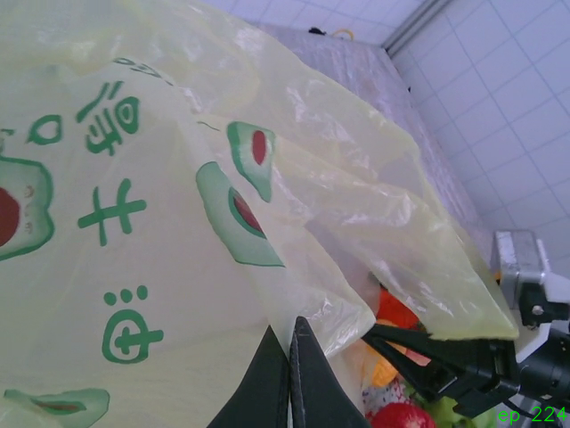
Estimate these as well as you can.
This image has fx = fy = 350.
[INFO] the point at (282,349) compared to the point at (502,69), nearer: the point at (282,349)
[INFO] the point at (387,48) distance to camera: 81.6 cm
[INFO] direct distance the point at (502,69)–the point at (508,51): 3.4 cm
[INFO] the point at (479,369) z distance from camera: 22.9 cm
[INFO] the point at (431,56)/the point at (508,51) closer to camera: the point at (508,51)
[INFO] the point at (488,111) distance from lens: 71.3 cm
